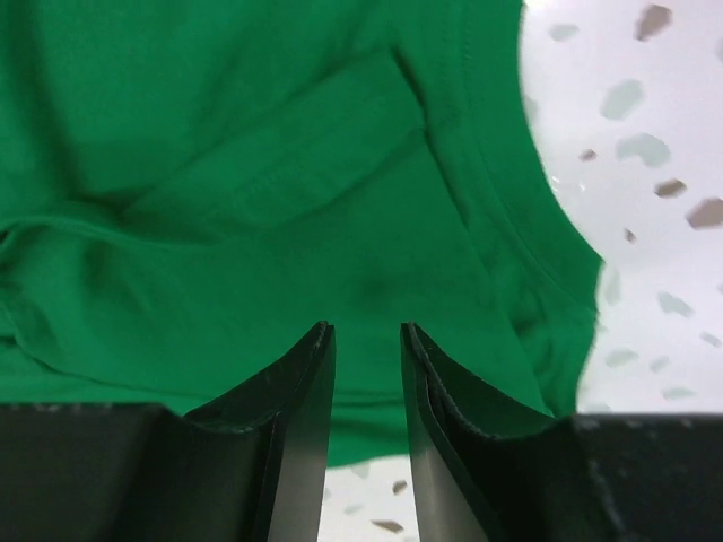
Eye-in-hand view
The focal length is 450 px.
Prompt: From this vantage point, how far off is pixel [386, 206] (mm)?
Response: Somewhere near 161 mm.

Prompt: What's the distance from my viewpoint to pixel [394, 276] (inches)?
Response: Roughly 6.8 in from the viewpoint.

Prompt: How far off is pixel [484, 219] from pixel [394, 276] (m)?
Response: Roughly 0.039 m.

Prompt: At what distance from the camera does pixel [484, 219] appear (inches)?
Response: About 6.5 in from the camera.

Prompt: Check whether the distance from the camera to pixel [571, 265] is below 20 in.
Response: Yep

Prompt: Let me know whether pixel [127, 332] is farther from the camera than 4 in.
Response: Yep

